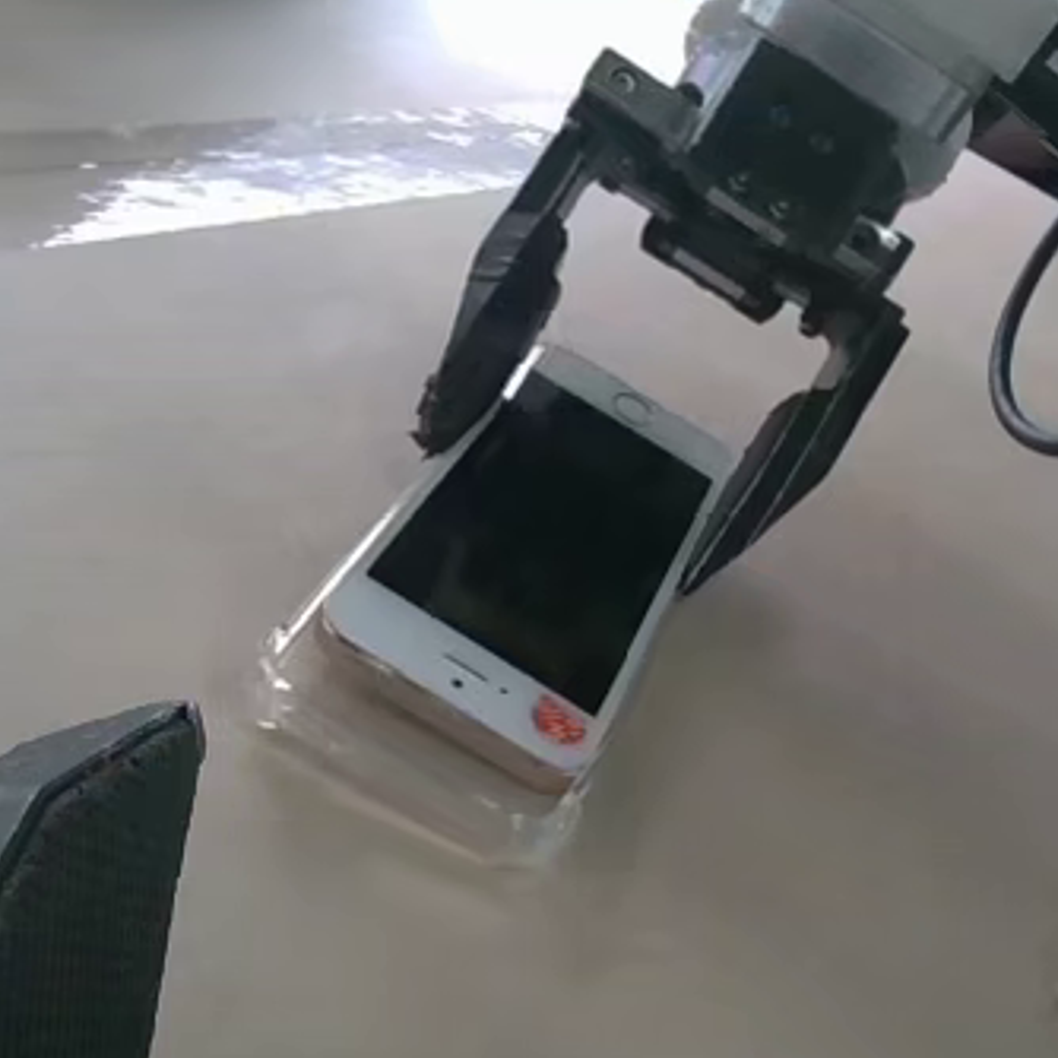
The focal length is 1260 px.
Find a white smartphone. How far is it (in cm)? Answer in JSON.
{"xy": [508, 603], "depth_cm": 24.2}
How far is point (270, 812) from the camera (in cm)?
19.7
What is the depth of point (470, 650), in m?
0.229
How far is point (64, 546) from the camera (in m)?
0.224
